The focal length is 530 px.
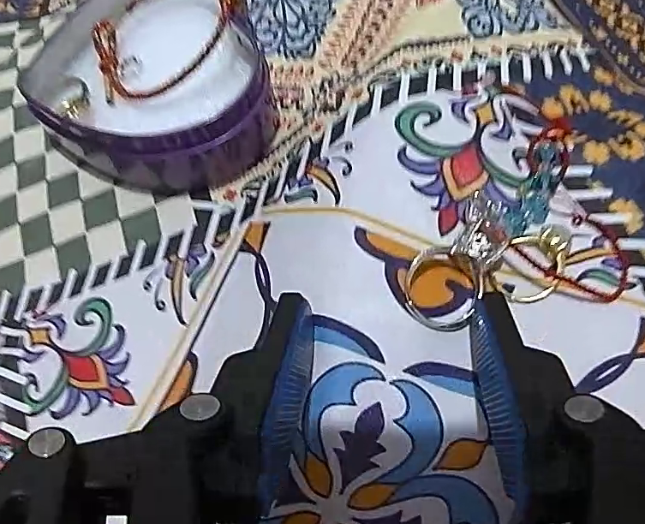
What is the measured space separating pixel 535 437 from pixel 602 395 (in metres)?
0.050

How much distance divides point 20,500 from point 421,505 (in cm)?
7.9

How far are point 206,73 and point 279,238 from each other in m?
0.064

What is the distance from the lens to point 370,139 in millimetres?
154

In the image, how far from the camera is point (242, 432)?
0.082 metres

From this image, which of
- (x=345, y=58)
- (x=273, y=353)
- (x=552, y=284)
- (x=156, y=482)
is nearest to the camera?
(x=156, y=482)

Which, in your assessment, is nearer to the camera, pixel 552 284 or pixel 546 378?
pixel 546 378

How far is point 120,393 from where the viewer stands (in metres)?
0.155

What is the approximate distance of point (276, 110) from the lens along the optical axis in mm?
193

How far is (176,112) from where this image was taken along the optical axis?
0.166 meters

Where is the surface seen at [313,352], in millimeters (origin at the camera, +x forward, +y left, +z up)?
(124, 3, -22)

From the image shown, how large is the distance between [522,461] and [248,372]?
0.167 feet

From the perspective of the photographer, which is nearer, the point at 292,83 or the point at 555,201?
the point at 555,201

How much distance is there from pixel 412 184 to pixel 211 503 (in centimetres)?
10.2

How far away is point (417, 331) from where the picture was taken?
127mm

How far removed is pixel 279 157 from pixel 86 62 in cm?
9.1

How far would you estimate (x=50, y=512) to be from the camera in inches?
2.42

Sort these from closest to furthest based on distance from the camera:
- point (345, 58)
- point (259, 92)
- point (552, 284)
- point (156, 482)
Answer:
point (156, 482)
point (552, 284)
point (259, 92)
point (345, 58)

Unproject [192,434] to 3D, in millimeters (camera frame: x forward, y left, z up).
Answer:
(80, 21, -28)

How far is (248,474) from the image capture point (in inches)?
3.02

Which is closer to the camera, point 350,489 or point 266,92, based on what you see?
point 350,489

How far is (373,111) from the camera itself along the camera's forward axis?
16.1 cm

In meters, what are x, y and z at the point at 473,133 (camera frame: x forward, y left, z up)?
(0.151, -0.045, 0.038)
